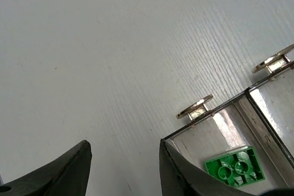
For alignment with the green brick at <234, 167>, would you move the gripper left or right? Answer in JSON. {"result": "right"}
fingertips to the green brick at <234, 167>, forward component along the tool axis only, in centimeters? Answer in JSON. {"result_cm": 2.9}
